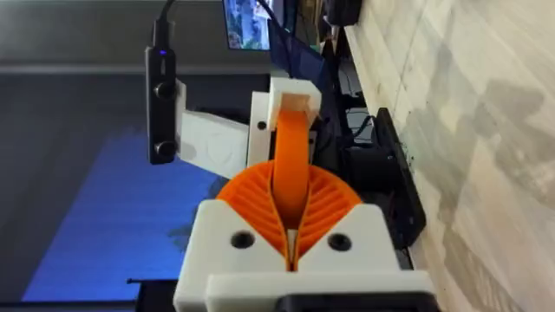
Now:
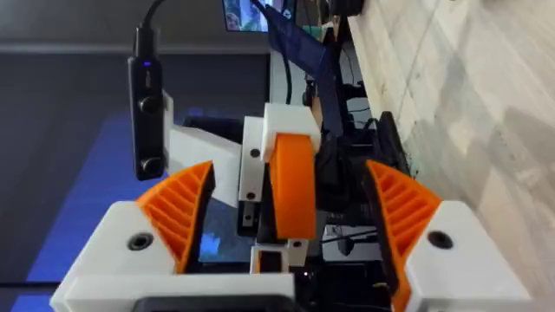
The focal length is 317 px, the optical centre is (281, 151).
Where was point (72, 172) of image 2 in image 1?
[73, 188]
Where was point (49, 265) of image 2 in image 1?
[46, 283]
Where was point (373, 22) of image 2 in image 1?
[368, 29]
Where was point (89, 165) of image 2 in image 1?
[90, 182]
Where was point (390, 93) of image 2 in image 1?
[386, 90]
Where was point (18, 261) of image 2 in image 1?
[14, 279]
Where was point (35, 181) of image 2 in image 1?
[36, 198]
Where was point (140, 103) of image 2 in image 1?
[156, 89]
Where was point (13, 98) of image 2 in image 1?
[17, 116]
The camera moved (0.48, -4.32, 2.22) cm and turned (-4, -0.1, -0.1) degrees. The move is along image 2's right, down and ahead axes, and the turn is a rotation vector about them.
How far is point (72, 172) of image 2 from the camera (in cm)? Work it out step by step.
Same point in image 1: (73, 188)
Lens distortion: small
Corrected for the turn = (73, 188) rotated by (4, 0.1, 0.1) degrees = (75, 165)
Parallax in y = 165 - 172 = -7 px, too small to triangulate
Estimated depth ≈ 226.7 cm
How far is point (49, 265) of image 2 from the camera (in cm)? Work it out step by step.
Same point in image 1: (46, 283)
Lens distortion: small
Corrected for the turn = (46, 283) rotated by (4, 0.1, 0.1) degrees = (53, 257)
Parallax in y = 257 - 265 = -8 px, too small to triangulate
Estimated depth ≈ 195.6 cm
